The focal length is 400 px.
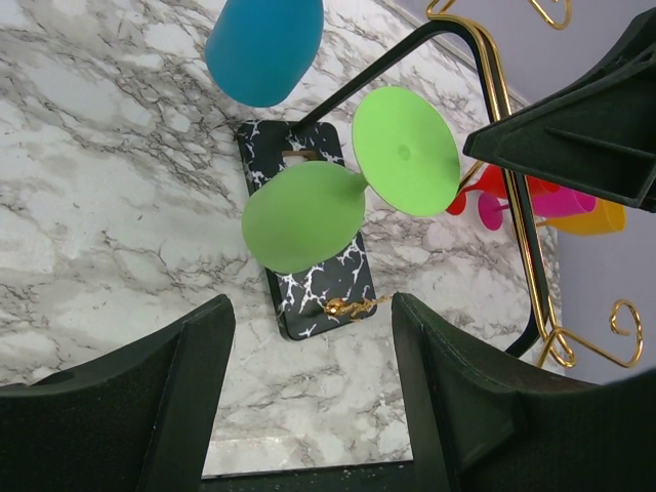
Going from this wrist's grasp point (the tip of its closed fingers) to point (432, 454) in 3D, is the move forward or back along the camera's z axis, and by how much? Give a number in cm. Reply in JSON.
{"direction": "back", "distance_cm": 5.3}

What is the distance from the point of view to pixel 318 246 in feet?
0.964

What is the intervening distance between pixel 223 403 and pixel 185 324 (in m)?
0.344

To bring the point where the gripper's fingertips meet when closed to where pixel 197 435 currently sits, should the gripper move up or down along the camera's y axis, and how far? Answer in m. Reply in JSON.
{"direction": "down", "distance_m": 0.031}

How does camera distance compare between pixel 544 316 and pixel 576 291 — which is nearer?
pixel 544 316

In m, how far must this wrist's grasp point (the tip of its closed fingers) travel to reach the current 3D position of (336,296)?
0.349

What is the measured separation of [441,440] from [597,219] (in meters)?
0.713

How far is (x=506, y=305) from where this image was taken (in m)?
0.730

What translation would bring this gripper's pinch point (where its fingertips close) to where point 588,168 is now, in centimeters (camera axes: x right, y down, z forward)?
(13.4, -5.9, 4.8)

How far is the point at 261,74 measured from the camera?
31.2 centimetres

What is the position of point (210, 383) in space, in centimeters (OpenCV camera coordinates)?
(-3.6, 3.9, 11.9)

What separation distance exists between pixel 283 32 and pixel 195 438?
27.3cm

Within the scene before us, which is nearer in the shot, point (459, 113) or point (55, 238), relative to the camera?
point (55, 238)

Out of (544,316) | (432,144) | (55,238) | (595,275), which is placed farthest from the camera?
(595,275)

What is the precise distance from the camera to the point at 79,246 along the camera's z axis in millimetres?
365

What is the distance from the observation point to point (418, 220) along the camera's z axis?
63.2 centimetres

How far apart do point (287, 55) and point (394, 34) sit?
456mm

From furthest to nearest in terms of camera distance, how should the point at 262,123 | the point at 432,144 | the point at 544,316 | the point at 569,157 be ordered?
the point at 262,123, the point at 544,316, the point at 432,144, the point at 569,157

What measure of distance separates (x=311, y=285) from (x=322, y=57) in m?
0.332

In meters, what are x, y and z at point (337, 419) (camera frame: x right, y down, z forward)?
(0.007, 0.206, 0.489)

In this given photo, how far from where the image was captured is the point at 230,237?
1.475 feet

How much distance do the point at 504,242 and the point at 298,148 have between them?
467 mm

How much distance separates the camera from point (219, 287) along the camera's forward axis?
43.3 cm

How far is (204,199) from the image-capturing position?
439 mm

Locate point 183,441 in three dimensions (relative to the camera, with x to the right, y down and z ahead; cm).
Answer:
(-3.6, 4.7, 9.8)

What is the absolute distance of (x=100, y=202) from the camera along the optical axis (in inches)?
14.98

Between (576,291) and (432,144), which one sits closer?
(432,144)
